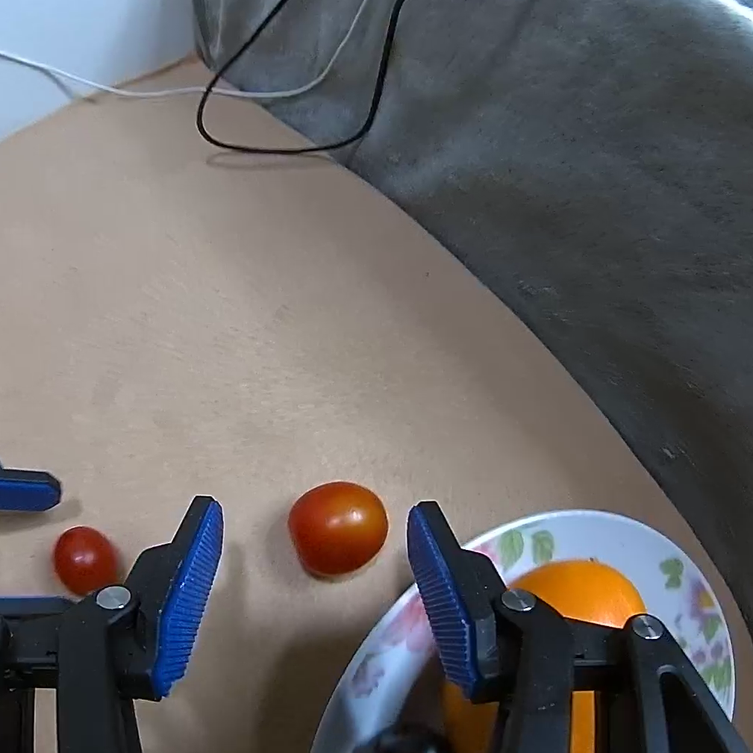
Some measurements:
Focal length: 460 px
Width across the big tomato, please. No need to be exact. ~3 cm
